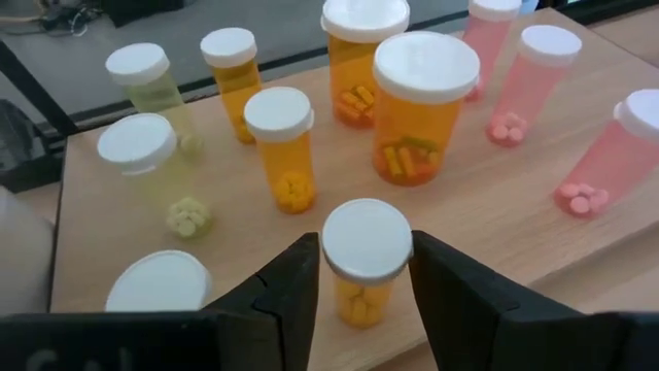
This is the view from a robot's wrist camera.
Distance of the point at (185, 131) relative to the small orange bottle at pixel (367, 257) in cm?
14.8 cm
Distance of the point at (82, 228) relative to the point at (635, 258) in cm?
32.6 cm
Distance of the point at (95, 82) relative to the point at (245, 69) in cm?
217.0 cm
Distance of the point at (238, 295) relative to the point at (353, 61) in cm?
14.6 cm
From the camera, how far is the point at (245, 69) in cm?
16.9 cm
